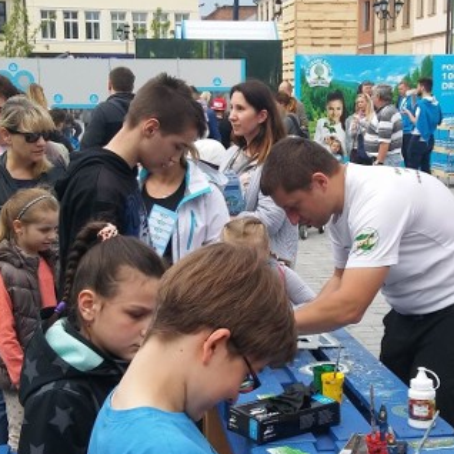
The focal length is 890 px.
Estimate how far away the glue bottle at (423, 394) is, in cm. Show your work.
Edges: (424, 367), (421, 429)
True size ≈ 21.6 cm
Size in pixels = √((424 - 421)² + (429 - 367)²) = 62 px
Depth = focal length × true size / size in pixels = 890 × 21.6 / 62 = 310.1 cm
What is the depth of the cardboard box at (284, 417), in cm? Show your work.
Edges: (228, 429), (340, 405)
True size ≈ 40.4 cm
Size in pixels = √((340 - 228)² + (429 - 405)²) = 115 px
Depth = focal length × true size / size in pixels = 890 × 40.4 / 115 = 312.7 cm
